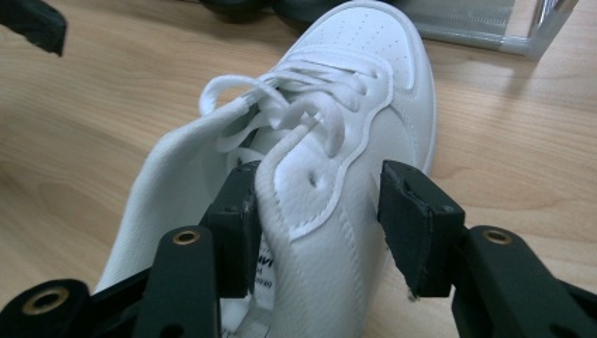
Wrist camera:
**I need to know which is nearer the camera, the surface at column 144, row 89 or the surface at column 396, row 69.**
the surface at column 396, row 69

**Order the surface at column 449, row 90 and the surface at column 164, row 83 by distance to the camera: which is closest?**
the surface at column 449, row 90

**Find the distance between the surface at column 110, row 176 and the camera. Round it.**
~23 cm

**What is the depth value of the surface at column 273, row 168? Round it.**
~9 cm

